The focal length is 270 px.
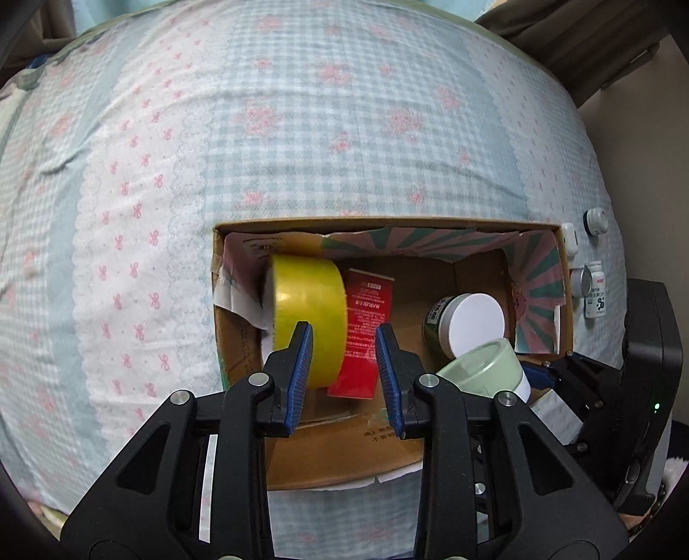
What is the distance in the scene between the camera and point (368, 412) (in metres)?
0.222

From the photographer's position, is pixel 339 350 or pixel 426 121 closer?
pixel 339 350

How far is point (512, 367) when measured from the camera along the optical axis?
0.135 metres

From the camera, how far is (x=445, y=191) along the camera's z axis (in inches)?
11.34

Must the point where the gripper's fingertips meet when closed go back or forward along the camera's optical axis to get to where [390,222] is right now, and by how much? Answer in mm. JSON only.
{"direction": "forward", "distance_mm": 31}

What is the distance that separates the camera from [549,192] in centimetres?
34.4

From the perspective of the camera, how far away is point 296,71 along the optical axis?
0.265m

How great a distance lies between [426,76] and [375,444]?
45.3 centimetres

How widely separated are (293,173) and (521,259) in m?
0.275

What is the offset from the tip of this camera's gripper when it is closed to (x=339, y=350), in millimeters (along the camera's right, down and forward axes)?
(-3, 18, 24)

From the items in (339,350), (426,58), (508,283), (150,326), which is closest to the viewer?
(339,350)

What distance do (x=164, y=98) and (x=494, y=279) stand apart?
468 mm

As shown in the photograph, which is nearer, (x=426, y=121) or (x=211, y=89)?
(x=211, y=89)

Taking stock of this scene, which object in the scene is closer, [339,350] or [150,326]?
[339,350]

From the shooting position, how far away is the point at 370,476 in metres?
0.138

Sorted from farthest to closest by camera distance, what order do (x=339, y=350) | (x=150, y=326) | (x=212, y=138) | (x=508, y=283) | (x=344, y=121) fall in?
(x=508, y=283), (x=344, y=121), (x=212, y=138), (x=150, y=326), (x=339, y=350)

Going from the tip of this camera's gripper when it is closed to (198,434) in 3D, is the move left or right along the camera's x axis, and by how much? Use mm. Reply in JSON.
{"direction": "left", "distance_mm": 43}

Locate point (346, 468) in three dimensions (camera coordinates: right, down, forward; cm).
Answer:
(0.2, 13.9, 14.1)

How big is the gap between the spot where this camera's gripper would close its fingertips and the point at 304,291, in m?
0.035

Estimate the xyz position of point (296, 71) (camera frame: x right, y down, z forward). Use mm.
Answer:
(-59, -241, 265)

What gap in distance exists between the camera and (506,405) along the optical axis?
0.202ft

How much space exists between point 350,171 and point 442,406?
241mm

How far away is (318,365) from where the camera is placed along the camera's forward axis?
0.492ft

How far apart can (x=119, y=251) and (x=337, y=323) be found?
0.233 m

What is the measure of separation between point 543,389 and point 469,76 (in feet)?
1.536

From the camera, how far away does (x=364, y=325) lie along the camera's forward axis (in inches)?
8.03

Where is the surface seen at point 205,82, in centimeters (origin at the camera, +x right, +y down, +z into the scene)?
(-17.1, -22.4, 23.7)
